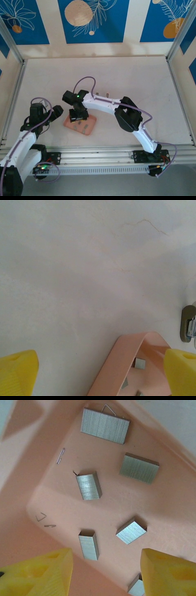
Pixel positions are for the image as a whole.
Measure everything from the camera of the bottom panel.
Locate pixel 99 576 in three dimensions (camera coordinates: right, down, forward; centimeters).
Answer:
(0.1, 7.4, 15.1)

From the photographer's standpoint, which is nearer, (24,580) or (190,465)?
(24,580)

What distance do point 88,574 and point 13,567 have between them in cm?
9.2

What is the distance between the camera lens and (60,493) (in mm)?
122

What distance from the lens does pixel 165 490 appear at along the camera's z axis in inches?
3.82

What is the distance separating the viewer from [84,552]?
14.0 cm

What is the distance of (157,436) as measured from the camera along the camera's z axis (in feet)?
0.276

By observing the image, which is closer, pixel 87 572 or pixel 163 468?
pixel 163 468

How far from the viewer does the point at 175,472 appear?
0.296 feet

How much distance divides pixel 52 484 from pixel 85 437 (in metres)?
0.045

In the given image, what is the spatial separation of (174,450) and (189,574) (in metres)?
0.062

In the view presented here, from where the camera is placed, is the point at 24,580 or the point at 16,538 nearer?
the point at 24,580

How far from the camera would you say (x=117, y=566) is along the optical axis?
0.144 m

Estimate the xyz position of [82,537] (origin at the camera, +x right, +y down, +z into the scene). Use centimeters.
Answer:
(-1.3, 3.2, 13.1)

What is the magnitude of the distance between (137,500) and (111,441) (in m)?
0.042

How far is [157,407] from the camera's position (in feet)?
0.257

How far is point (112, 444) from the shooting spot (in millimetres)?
93
